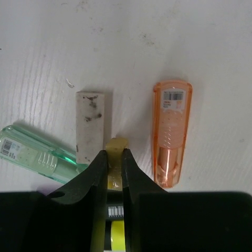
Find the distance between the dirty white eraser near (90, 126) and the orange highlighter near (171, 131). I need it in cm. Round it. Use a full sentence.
As the crow flies, the dirty white eraser near (90, 126) to the orange highlighter near (171, 131) is 6 cm.
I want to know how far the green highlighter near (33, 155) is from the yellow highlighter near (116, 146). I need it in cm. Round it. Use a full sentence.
The distance from the green highlighter near (33, 155) to the yellow highlighter near (116, 146) is 6 cm.
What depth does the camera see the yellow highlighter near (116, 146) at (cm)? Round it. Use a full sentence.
The distance between the lens and the yellow highlighter near (116, 146) is 14 cm.
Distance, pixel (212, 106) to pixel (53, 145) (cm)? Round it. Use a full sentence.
The straight-line distance between pixel (212, 106) and pixel (53, 145) is 13 cm.
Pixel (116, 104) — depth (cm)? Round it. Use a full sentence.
From the viewpoint of this photo, pixel (116, 104) is 16 cm away.
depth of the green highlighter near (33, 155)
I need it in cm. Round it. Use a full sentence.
The green highlighter near (33, 155) is at a depth of 15 cm.
